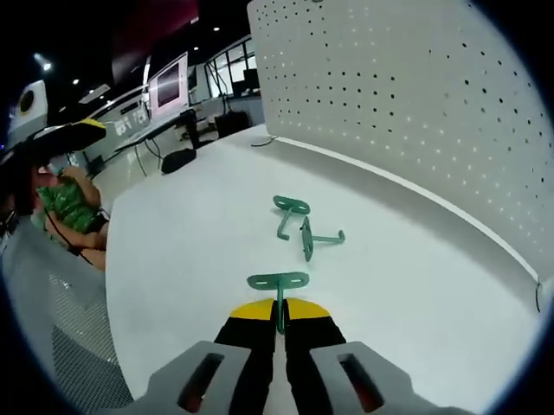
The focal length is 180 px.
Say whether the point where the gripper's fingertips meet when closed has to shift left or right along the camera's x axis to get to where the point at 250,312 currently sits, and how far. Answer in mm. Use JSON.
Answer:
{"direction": "left", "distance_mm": 26}

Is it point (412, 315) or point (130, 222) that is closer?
point (412, 315)

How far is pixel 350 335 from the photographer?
0.345 feet

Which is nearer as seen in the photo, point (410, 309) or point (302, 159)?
point (410, 309)

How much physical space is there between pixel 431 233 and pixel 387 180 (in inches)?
4.42

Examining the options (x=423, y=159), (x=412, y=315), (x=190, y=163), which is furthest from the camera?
(x=190, y=163)

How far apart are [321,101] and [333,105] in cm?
2.5

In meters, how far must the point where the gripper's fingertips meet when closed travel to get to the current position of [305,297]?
0.017

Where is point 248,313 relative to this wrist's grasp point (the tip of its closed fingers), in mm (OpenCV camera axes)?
(-28, -4, -45)

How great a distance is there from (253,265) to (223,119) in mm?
2555

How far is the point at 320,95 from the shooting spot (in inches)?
10.07

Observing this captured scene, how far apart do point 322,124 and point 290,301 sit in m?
0.295

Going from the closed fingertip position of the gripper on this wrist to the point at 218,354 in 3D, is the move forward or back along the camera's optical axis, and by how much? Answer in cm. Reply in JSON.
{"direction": "back", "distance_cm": 7.8}

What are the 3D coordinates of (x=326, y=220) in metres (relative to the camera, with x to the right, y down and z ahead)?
(0.051, 0.008, 0.197)

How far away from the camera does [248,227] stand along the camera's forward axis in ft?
0.667

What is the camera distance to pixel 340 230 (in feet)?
0.591

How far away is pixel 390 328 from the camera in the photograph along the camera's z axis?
10.1cm

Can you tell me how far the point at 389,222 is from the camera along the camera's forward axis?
18.2 centimetres

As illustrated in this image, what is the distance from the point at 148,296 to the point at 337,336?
7.29 inches

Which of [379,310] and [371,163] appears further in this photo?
[371,163]

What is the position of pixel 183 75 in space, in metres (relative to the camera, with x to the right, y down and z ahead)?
(-0.358, -0.513, 0.460)

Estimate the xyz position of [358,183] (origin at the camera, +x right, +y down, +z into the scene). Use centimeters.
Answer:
(11.3, -4.3, 24.3)

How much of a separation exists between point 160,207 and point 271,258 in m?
0.222

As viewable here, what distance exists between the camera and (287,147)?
0.370 m

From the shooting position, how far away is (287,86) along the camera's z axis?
0.291 metres

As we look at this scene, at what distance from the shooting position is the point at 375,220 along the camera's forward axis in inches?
7.40

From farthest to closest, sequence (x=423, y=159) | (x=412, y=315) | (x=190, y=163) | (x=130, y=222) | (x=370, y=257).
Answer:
1. (x=190, y=163)
2. (x=130, y=222)
3. (x=423, y=159)
4. (x=370, y=257)
5. (x=412, y=315)
